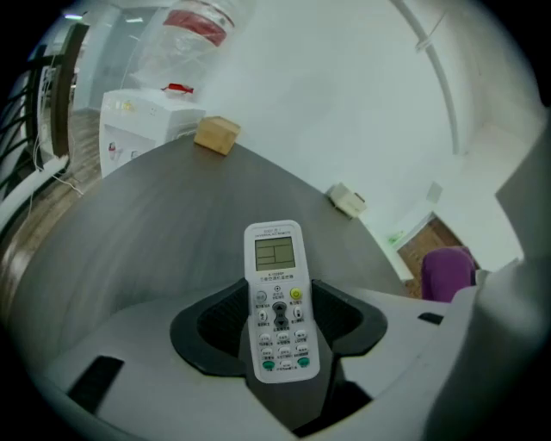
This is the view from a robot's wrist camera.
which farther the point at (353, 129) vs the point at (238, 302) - the point at (353, 129)
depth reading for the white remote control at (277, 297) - 3.3 inches
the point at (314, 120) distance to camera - 20.5 inches
